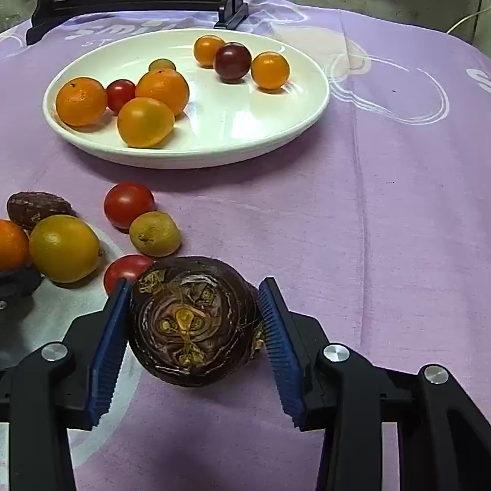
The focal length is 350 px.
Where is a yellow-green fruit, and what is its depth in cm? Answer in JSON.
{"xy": [155, 235], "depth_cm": 18.8}
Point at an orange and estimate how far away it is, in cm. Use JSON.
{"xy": [80, 103], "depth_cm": 26.0}
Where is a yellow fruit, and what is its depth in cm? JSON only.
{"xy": [64, 248], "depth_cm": 17.3}
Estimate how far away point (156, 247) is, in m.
0.190
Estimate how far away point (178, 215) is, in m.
0.223
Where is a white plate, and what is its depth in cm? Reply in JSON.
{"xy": [230, 123], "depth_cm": 28.4}
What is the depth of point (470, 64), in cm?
36.9
